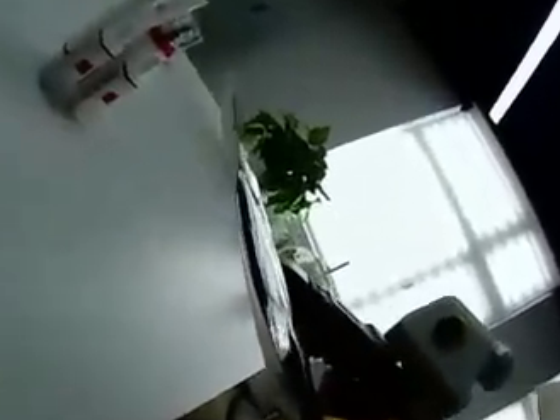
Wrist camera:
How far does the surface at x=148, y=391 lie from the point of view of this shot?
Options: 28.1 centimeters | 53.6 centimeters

28.1 centimeters

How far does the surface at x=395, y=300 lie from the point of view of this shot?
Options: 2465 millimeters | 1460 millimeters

2465 millimeters

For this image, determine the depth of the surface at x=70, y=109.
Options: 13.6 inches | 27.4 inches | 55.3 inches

13.6 inches

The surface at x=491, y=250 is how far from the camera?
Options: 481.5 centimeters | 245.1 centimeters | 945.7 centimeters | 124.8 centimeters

245.1 centimeters

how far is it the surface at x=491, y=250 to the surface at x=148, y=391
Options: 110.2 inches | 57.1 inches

110.2 inches

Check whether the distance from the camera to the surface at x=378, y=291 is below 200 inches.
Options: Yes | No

Yes

